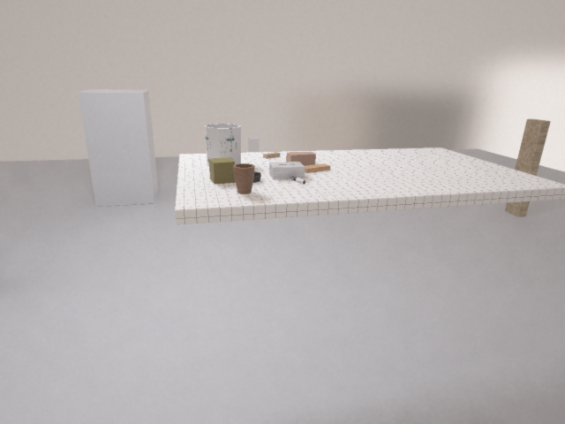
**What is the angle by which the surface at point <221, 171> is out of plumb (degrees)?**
0

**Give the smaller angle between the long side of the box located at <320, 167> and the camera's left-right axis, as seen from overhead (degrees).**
32

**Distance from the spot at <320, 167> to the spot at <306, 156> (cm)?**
7

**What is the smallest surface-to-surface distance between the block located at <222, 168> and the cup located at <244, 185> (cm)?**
6

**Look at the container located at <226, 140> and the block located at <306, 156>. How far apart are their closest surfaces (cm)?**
13

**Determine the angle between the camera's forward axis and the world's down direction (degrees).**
70

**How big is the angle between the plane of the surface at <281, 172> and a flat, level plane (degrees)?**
89

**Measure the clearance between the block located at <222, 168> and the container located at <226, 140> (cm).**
9

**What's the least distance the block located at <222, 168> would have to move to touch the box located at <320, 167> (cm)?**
19

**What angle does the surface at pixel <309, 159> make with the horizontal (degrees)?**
89

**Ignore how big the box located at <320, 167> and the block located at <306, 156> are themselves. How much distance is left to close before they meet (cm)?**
4

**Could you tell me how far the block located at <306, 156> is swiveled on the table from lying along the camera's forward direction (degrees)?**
72

